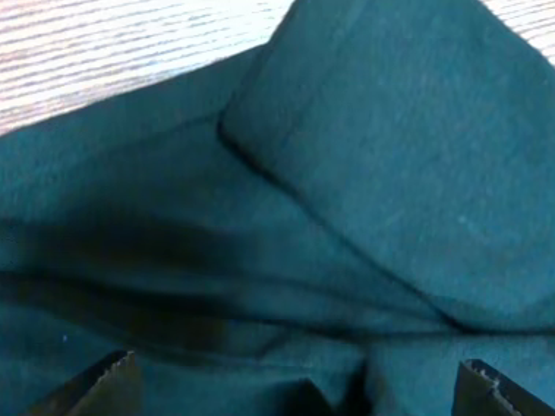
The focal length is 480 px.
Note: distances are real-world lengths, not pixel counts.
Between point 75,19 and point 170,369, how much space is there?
11.8 cm

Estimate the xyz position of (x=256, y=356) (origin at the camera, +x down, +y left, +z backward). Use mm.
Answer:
(49, 7, -158)

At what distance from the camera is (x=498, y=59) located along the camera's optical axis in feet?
0.543

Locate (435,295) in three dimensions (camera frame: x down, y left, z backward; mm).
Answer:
(30, -55, -164)

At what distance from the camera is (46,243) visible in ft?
0.499

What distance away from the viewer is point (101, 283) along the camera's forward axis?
0.506ft

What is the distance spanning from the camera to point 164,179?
154 millimetres

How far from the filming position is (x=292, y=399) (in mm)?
159

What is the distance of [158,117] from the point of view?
156mm

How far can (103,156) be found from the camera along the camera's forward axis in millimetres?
154

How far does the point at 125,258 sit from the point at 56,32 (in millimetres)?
76

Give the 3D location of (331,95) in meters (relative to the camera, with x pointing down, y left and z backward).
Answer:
(-0.038, -0.018, -0.159)

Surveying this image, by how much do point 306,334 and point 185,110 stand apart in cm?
8.4

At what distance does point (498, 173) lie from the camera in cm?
16.4

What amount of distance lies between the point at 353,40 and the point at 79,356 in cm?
13.8

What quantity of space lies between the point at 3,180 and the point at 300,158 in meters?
0.093

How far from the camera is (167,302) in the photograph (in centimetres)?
15.7

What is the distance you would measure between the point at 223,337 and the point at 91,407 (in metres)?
0.085
